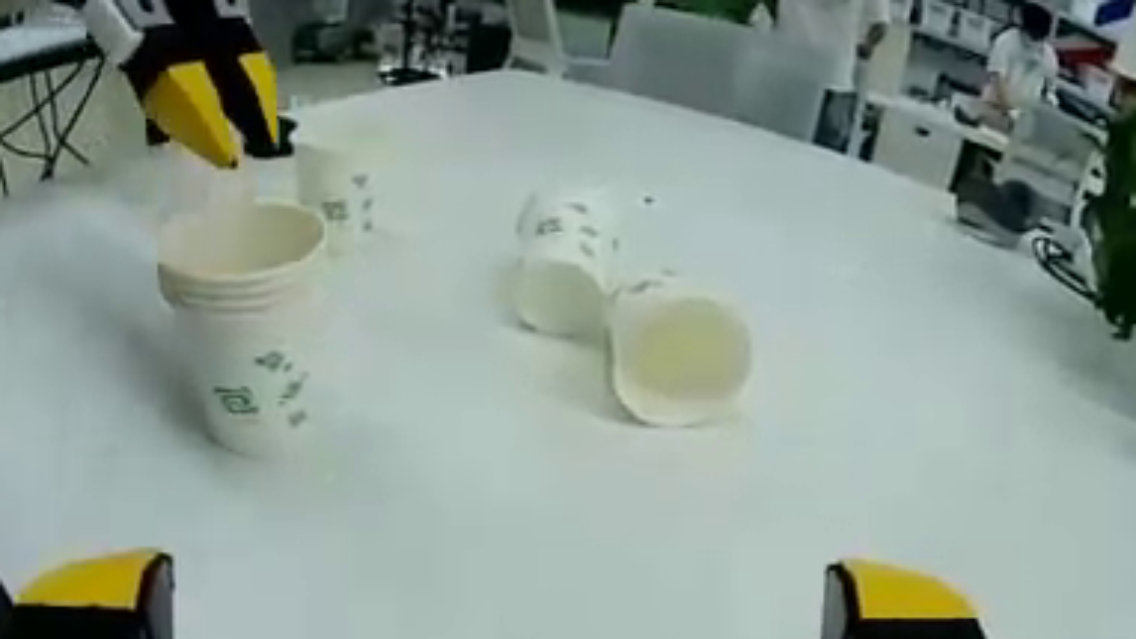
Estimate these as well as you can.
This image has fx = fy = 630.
The real-world length of the paper cup at (566,230) comes to approximately 8.9cm.
Measured across, the paper cup at (566,230) comes to 5.4cm.
Seen from the camera, the paper cup at (566,230) lies at a depth of 37.6cm.
